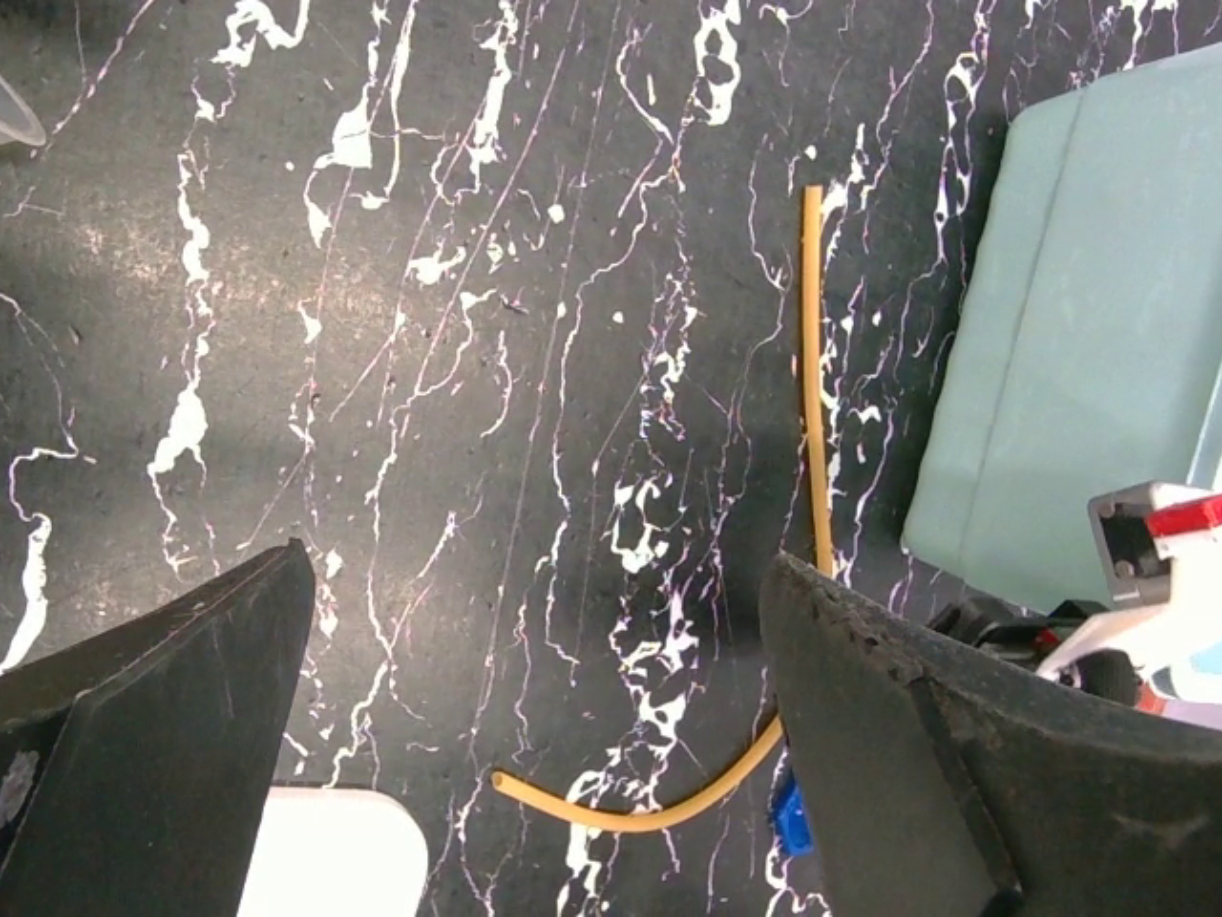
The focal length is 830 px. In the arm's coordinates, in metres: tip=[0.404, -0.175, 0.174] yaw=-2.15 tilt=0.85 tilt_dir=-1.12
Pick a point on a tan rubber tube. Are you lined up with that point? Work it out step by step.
Tan rubber tube: at (632, 822)
Going straight down, the gripper lands at: (305, 451)
Gap right in the image ≈ 0.142 m
Gap up in the image ≈ -0.183 m
Image right, in the arm's axes = (cos(yaw), sin(yaw)) = (cos(-2.15), sin(-2.15)) = (-0.547, -0.837)
Image up, in the arm's axes = (-sin(yaw), cos(yaw)) = (0.837, -0.547)
Move = gap right × image right + gap up × image up = 0.142 × (-0.547, -0.837) + (-0.183) × (0.837, -0.547) = (-0.231, -0.019) m
Goal = tip + move = (0.404, -0.175) + (-0.231, -0.019) = (0.173, -0.194) m
Distance to move = √((-0.231)² + (-0.019)²) = 0.232 m
Lined up (within 0.02 m)? 0.232 ≥ 0.02, so no
